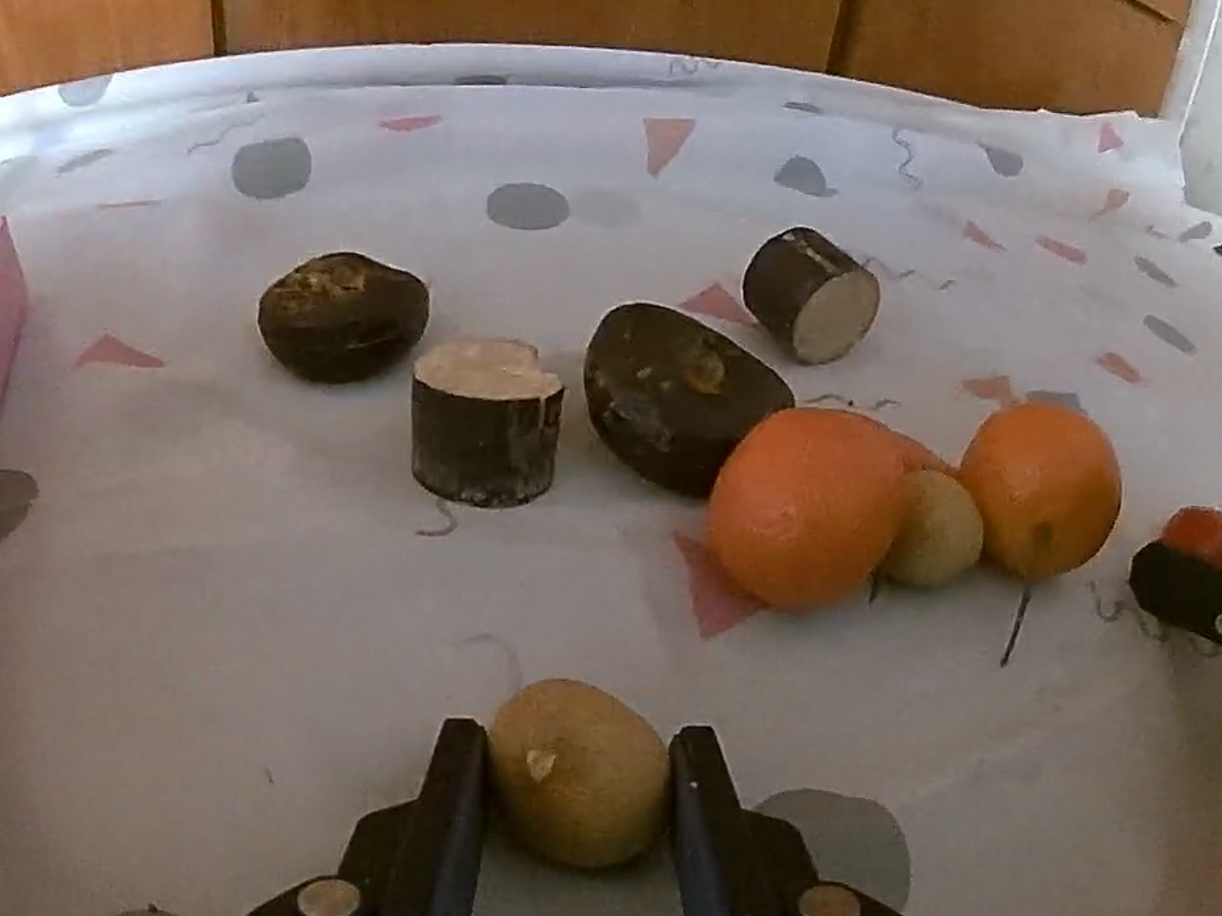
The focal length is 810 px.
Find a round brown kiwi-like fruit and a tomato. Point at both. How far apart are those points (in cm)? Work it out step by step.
Round brown kiwi-like fruit: at (576, 761), depth ~ 10.5 cm
Tomato: at (1196, 530), depth ~ 16.7 cm
Gap across the image ~ 16.8 cm
Depth gap = 16.7 - 10.5 = 6.2 cm
Total distance = sqrt(gap across the image**2 + depth gap**2) = sqrt(16.8**2 + 6.2**2) = 17.9 cm
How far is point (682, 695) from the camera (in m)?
0.137
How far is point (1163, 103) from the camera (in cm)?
51.6
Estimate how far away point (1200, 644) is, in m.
0.159
